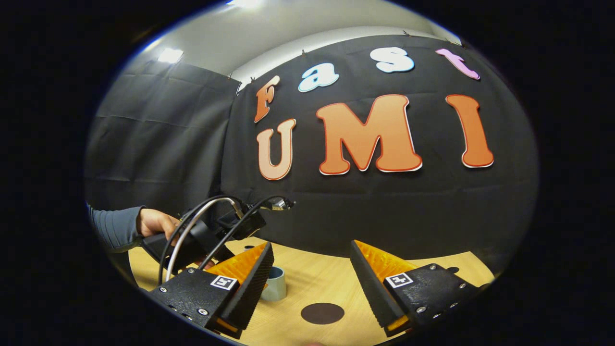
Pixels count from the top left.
* **depth reading for the point at [290, 77]:** 73.6 centimetres
* **depth reading for the point at [302, 88]:** 66.3 centimetres
* **depth reading for the point at [280, 93]:** 76.3 centimetres
* **depth reading for the point at [403, 199]:** 40.1 centimetres
* **depth reading for the point at [211, 211]:** 81.4 centimetres
